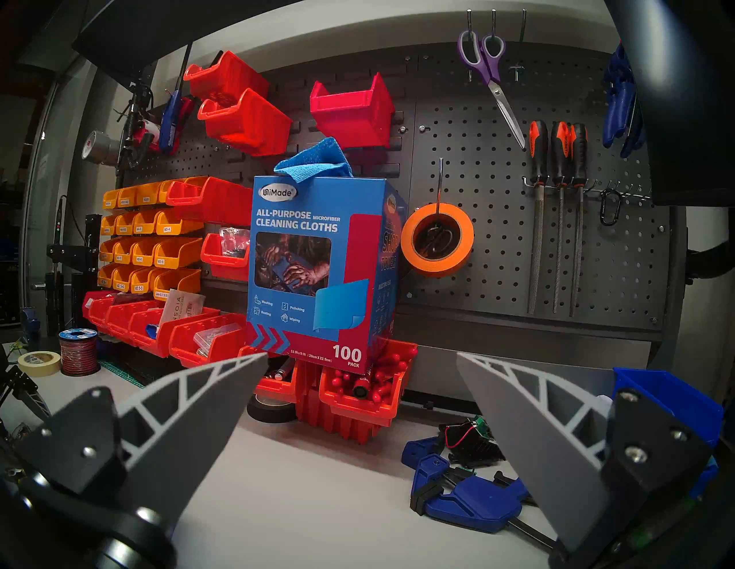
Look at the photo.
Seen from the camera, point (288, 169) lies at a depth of 321 mm.
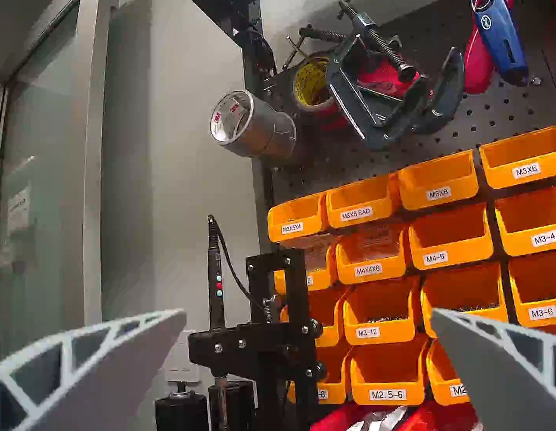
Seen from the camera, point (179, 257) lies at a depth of 961 mm.
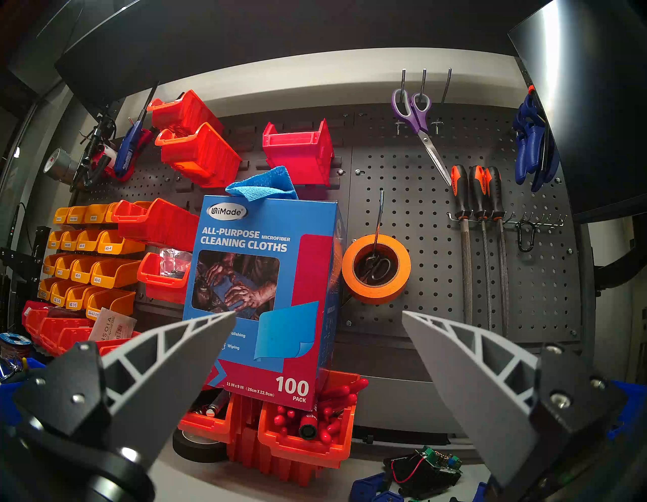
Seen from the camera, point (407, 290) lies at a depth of 433 mm.
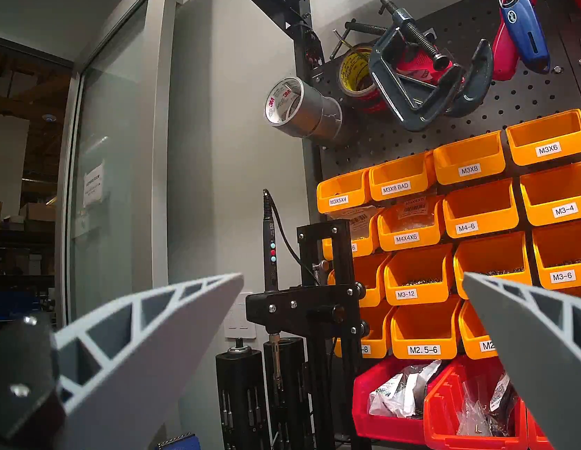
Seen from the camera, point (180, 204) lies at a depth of 1175 mm.
